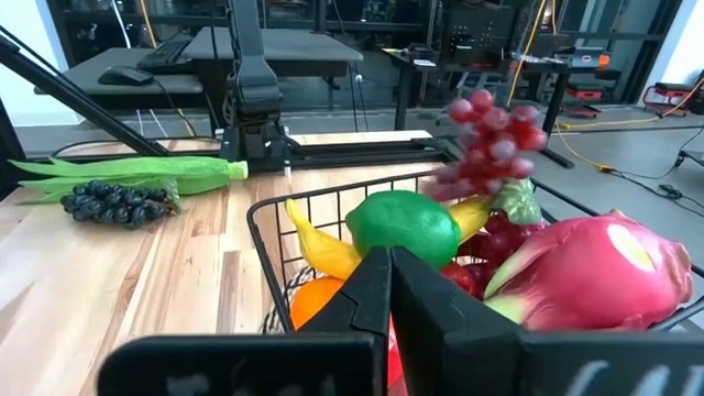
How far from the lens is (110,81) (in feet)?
2.708

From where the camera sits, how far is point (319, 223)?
498 millimetres

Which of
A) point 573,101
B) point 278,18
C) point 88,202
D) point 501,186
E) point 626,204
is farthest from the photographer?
point 573,101

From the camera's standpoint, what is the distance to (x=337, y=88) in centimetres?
346.4

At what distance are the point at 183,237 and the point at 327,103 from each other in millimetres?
3202

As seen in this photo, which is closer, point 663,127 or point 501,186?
point 501,186

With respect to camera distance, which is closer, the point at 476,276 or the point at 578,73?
the point at 476,276

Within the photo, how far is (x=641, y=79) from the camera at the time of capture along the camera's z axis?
156.09 inches

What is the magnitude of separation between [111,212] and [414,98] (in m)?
3.357

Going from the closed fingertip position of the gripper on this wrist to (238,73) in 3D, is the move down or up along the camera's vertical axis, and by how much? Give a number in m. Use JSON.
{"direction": "up", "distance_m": 0.211}

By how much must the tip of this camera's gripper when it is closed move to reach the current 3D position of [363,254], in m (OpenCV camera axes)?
(-0.007, 0.025, 0.161)

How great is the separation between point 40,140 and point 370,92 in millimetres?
2687

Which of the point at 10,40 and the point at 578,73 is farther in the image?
the point at 578,73

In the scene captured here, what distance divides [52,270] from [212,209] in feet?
0.619

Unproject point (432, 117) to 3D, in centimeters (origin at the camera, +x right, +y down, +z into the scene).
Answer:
(73.1, -78.9, 350.1)

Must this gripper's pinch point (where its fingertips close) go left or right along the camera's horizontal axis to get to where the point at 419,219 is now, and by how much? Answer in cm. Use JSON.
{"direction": "right", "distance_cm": 3.2}

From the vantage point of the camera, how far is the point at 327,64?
0.932 meters

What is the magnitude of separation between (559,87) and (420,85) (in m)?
1.219

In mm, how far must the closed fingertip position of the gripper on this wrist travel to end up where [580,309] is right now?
174

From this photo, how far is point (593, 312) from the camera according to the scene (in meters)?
0.216

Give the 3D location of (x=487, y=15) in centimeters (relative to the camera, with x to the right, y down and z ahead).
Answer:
(75.9, -106.6, 207.6)

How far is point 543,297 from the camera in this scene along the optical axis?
8.94 inches

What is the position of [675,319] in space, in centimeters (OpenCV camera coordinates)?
(20.1, 7.7, 22.3)

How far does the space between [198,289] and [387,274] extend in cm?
35.5

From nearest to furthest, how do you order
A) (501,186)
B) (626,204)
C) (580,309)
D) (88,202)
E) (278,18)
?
(580,309) → (501,186) → (88,202) → (626,204) → (278,18)

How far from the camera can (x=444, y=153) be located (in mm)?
709

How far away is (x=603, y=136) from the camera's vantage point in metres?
3.464
